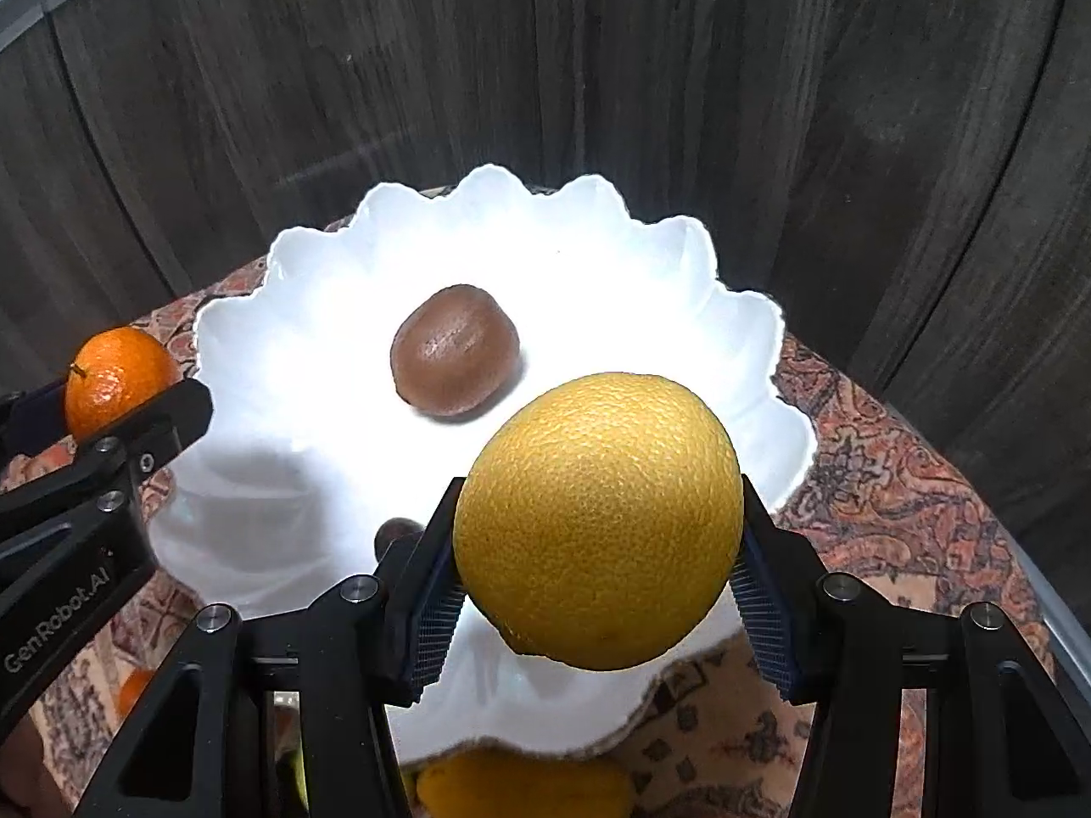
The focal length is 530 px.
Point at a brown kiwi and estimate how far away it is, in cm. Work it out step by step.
Location: (455, 350)
Edges: (406, 402), (503, 311)
Apparent size = sqrt((503 - 406)^2 + (402 - 311)^2) = 133 px
True size: about 6.2 cm
Depth = focal length * true size / apparent size = 530 * 6.2 / 133 = 24.7 cm
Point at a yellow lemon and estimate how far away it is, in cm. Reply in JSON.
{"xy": [600, 520], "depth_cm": 7.7}
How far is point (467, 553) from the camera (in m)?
0.08
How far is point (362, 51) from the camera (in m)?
0.34
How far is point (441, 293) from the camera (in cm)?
23.7
